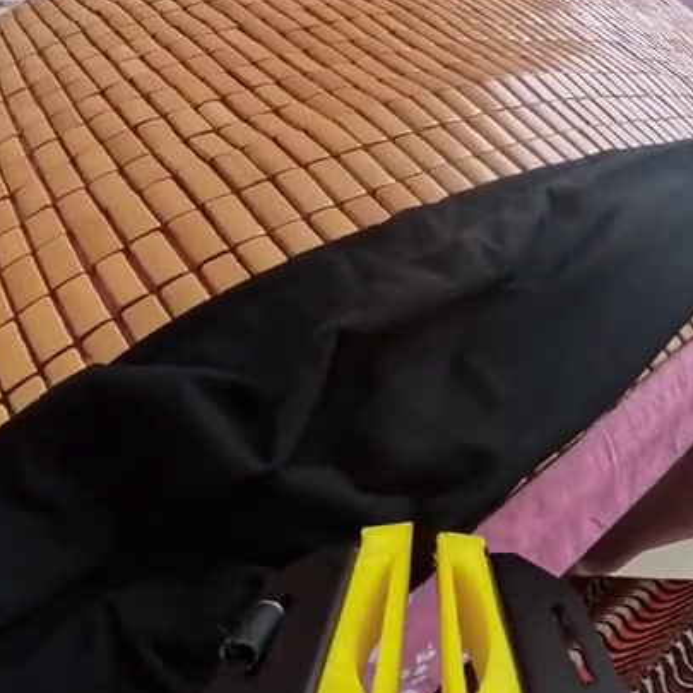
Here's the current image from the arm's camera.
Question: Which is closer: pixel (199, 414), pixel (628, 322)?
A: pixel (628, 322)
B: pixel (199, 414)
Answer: B

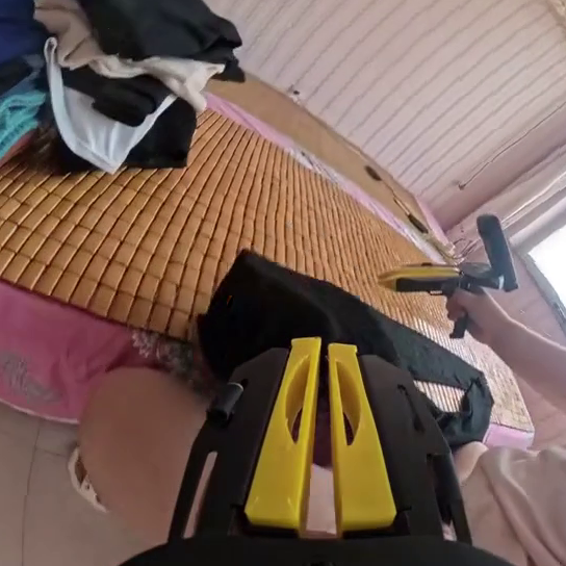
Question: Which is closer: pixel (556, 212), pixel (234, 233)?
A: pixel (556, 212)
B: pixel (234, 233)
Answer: B

